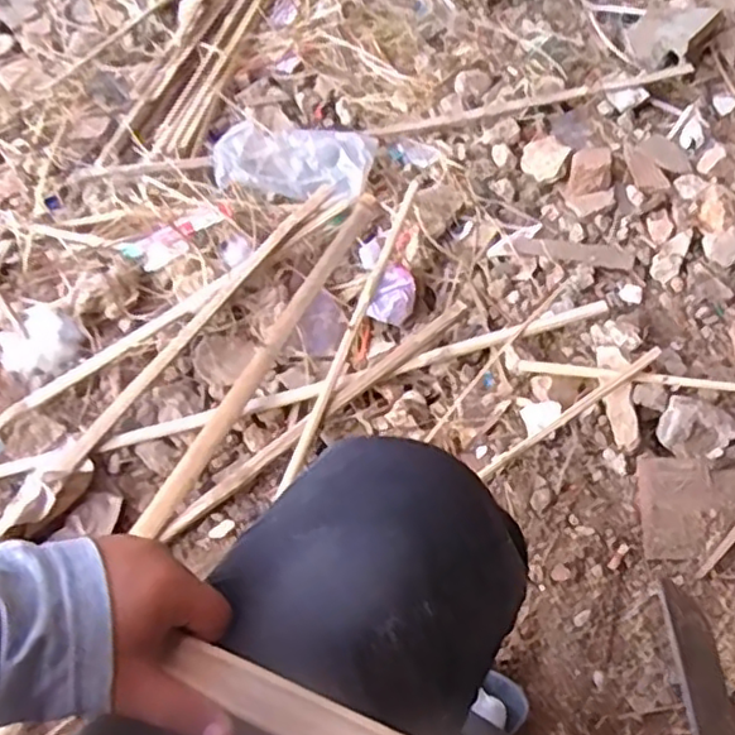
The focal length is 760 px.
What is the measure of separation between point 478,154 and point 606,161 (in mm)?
187

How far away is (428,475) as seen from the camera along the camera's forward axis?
472 mm

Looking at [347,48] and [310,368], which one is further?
[347,48]

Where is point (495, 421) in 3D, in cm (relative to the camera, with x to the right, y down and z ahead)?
(15.8, 6.7, 91.4)

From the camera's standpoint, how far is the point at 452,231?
1.074 m

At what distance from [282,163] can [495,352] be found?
0.421m

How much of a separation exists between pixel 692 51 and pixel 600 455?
2.445 ft

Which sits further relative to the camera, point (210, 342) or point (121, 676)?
point (210, 342)

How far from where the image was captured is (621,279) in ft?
3.368

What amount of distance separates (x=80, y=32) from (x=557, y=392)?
1010 mm

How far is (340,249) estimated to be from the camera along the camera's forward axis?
40.04 inches

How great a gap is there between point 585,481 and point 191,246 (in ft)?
1.916

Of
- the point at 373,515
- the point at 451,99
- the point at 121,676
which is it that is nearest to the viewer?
the point at 121,676

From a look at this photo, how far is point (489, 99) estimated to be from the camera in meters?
1.210

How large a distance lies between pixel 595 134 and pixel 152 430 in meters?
0.762

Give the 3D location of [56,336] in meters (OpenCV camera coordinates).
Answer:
(-0.370, -0.027, 1.025)

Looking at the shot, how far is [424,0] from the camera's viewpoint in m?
1.384

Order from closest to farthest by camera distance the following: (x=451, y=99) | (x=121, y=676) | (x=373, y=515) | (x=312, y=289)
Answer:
(x=121, y=676) → (x=373, y=515) → (x=312, y=289) → (x=451, y=99)

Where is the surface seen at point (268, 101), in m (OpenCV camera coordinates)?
(-0.134, -0.383, 1.266)

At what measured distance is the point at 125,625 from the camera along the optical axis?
40.3 centimetres

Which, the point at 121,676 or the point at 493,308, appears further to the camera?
the point at 493,308

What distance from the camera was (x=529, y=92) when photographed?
1218mm

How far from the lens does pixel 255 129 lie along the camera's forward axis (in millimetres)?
1142
